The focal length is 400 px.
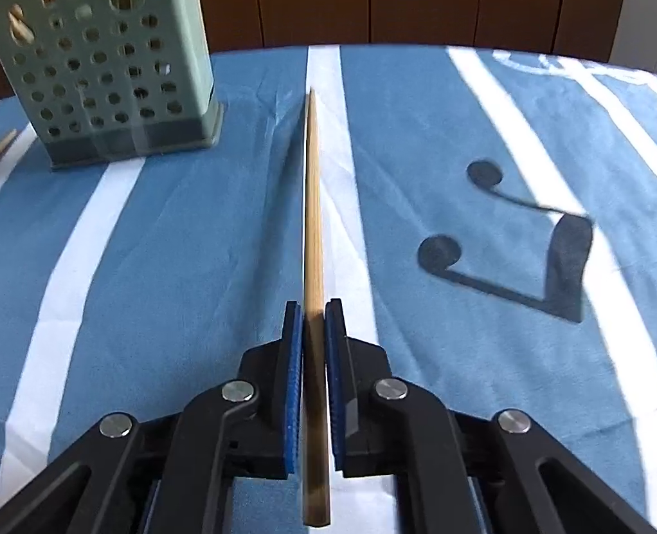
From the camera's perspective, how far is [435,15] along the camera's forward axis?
1.166 meters

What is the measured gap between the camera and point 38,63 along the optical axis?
6.40 inches

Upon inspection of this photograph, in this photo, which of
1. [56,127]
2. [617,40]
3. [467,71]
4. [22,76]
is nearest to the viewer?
[22,76]

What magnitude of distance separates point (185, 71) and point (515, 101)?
24.0 centimetres

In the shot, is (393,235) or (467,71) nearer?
(393,235)

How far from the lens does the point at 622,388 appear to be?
0.425ft

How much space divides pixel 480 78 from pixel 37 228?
1.143ft

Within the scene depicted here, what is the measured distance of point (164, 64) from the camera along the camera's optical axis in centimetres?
18.7

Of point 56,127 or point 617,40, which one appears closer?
point 56,127

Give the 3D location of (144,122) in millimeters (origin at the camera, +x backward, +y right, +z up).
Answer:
(-212, -113, 86)

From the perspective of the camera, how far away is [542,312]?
156mm

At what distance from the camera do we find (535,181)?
20.9 centimetres

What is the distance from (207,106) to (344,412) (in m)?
0.209

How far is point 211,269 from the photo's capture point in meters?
0.176

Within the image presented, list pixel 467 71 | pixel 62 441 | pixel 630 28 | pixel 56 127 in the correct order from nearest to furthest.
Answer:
pixel 62 441
pixel 56 127
pixel 467 71
pixel 630 28

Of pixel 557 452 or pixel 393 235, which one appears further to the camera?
pixel 393 235

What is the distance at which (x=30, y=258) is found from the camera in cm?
18.0

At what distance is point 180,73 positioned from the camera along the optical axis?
0.627ft

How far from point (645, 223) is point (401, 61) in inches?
9.30

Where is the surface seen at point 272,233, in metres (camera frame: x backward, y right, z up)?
(-0.189, -0.027, 0.016)

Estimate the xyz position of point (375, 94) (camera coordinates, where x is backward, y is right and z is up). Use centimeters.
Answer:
(-26.9, 3.5, 12.5)

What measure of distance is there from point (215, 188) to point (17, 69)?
15.2 centimetres

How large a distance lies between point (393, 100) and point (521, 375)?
0.205 metres
